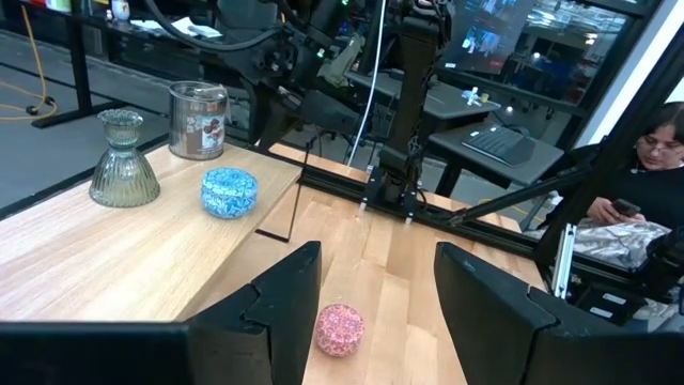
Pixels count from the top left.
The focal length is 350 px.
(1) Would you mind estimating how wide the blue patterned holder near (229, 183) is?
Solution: 60mm, roughly.
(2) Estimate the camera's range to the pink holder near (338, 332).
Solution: 432mm.
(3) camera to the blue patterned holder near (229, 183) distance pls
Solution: Maybe 390mm.
